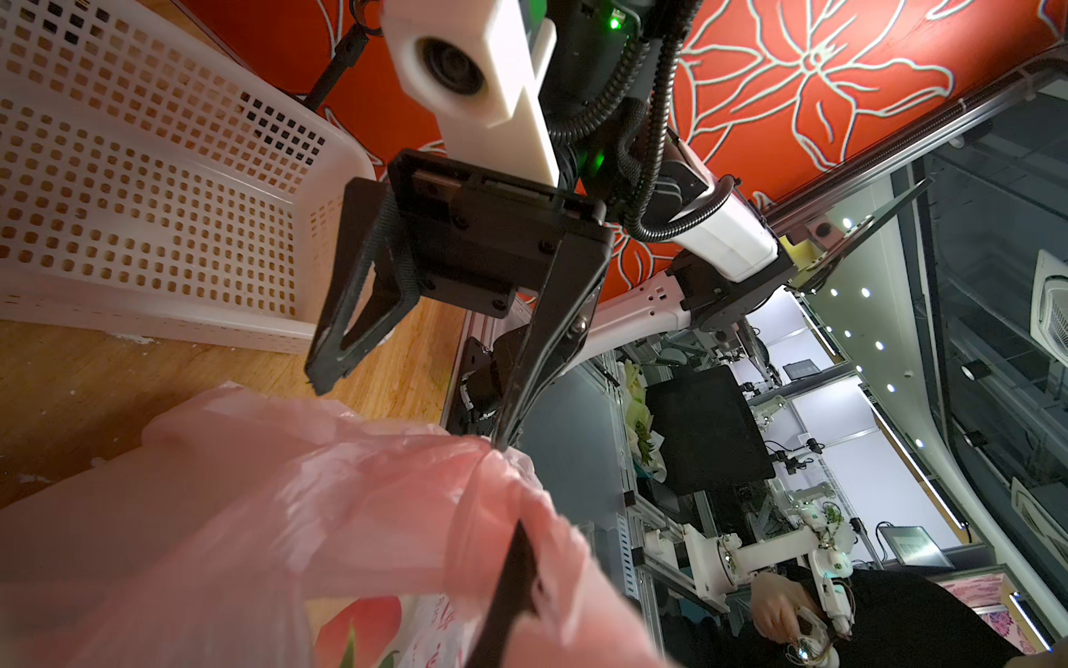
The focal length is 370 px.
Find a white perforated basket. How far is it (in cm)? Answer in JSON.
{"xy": [143, 191], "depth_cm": 34.1}
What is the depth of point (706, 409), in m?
1.632
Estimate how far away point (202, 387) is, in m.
0.315
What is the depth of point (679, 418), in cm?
165.8
